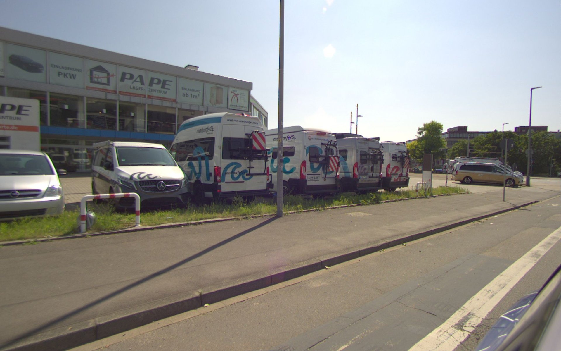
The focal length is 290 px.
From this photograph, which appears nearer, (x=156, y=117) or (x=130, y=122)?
(x=130, y=122)

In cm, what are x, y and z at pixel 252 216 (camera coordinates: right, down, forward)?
(-61, 106, 734)

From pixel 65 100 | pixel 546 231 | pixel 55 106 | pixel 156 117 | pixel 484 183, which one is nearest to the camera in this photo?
pixel 546 231

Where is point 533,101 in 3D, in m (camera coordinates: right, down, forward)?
(24.60, -6.54, 27.74)

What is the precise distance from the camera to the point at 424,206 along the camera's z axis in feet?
35.1

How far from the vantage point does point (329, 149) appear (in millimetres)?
10473

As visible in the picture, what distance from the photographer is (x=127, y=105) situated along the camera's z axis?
31.1 meters

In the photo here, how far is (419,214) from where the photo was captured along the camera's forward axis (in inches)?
353

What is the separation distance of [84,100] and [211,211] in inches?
973

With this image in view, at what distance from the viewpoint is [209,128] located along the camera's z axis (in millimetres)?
8922

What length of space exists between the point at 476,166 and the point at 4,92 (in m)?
39.7

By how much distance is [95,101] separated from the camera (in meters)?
29.1

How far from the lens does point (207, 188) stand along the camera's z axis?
872 centimetres

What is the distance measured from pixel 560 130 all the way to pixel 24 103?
4113 inches

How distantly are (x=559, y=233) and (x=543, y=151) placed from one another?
88.7 meters

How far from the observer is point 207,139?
881 centimetres

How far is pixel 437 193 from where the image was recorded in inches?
579

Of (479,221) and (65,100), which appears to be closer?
(479,221)

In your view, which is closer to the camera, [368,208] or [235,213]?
[235,213]

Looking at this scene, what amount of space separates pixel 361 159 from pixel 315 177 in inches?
169

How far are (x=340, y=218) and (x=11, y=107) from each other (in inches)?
1041

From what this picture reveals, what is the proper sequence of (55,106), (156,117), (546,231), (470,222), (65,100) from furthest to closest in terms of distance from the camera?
(156,117) > (55,106) > (65,100) > (470,222) > (546,231)

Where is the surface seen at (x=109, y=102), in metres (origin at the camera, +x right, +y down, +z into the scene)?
(-16.84, -6.74, 29.23)
